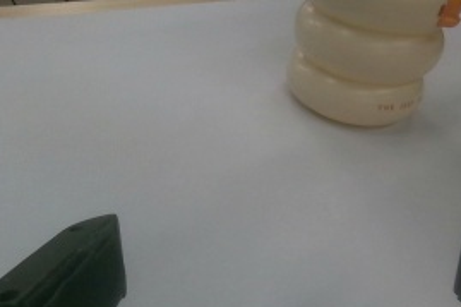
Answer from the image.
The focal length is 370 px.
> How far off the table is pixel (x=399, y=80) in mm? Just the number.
40
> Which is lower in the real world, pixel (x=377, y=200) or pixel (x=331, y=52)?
pixel (x=377, y=200)
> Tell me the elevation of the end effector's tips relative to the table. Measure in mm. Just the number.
58
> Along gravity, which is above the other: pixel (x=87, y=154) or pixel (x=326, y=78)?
pixel (x=326, y=78)
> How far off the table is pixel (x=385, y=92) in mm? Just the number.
31
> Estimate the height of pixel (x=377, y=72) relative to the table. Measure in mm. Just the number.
45
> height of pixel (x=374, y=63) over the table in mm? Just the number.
50
